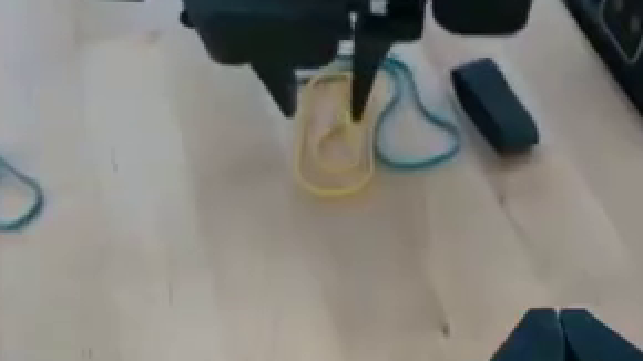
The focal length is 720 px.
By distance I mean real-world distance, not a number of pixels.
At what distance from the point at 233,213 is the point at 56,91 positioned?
0.460 feet

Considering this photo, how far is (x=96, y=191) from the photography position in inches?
15.40

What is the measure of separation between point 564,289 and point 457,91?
0.128 metres

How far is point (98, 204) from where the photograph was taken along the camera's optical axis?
386 mm

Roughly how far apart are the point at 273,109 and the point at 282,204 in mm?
65

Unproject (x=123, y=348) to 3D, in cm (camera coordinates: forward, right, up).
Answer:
(33.4, -8.5, -7.4)

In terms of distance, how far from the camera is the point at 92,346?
1.108ft

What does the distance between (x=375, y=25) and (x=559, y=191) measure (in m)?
0.126

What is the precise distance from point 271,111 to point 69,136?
0.349ft

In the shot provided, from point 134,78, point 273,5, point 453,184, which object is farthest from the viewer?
point 134,78

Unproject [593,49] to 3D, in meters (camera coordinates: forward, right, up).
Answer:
(0.404, 0.159, 0.078)

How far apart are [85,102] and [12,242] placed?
91 mm

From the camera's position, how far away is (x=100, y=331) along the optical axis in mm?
342

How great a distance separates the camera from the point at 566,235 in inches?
13.07

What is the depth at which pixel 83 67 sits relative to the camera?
0.448 metres

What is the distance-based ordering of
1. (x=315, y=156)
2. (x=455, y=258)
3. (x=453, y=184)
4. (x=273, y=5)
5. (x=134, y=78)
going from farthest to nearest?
1. (x=134, y=78)
2. (x=315, y=156)
3. (x=453, y=184)
4. (x=455, y=258)
5. (x=273, y=5)

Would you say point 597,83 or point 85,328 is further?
point 597,83

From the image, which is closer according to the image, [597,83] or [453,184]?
[453,184]

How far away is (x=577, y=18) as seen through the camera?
0.422 meters

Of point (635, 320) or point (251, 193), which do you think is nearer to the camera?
point (635, 320)

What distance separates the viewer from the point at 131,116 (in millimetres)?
420

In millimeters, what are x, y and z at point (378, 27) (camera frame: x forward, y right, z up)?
(305, 25, 64)

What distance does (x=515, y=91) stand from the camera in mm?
391
